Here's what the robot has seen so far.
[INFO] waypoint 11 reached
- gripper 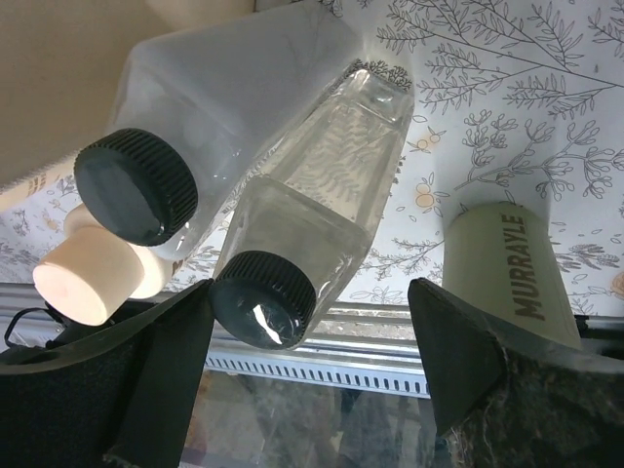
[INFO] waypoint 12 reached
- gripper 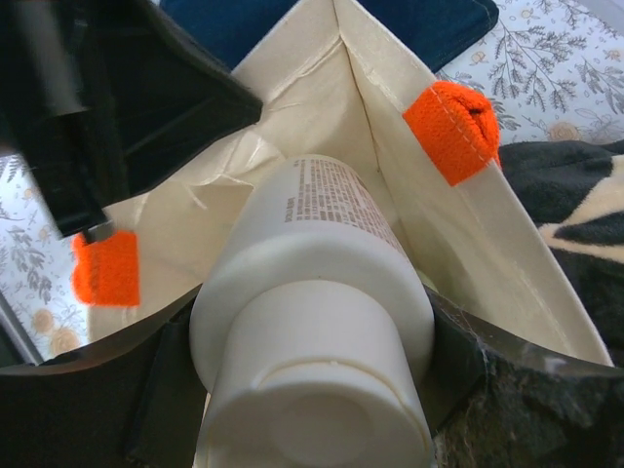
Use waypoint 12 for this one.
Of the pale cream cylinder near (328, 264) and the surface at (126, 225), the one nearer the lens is the pale cream cylinder near (328, 264).
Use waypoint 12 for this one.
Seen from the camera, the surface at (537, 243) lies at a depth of 14 cm.
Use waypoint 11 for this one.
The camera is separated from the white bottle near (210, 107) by 11 cm.
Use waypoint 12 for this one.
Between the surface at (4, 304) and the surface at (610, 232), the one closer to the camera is the surface at (610, 232).
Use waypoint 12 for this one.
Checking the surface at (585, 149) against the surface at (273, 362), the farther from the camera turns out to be the surface at (585, 149).
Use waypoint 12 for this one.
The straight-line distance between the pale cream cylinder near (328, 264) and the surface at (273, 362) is 3 cm.
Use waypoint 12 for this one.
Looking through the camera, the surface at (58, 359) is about 8 cm away.
